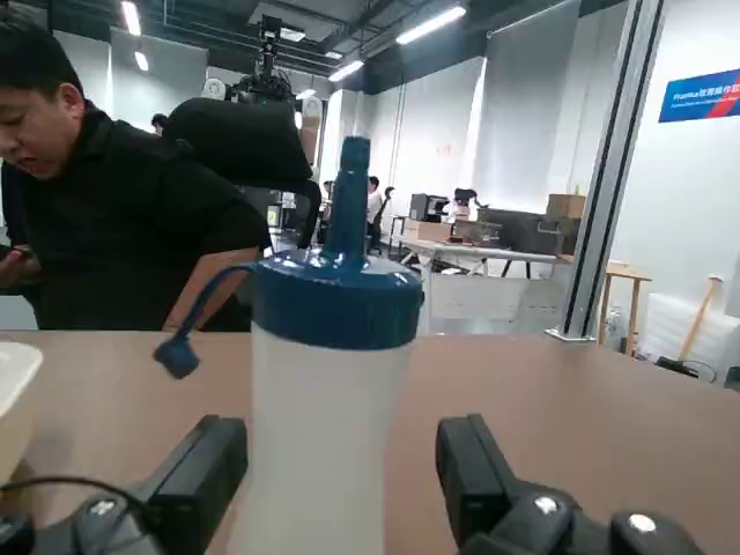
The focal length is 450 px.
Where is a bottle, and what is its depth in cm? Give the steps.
Pixel: (323, 451)
Edges: (252, 342), (408, 355)
Span in the image = √((408 - 252)² + (355 - 342)²) = 157 px
Physical span ≈ 4.8 cm
Depth = focal length × physical span / span in the image = 450 × 4.8 / 157 = 13.8 cm
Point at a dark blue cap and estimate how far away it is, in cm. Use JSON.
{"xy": [338, 295], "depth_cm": 12.0}
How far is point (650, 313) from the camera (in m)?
3.222
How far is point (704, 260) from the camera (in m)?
2.973
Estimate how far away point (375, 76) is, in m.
6.365
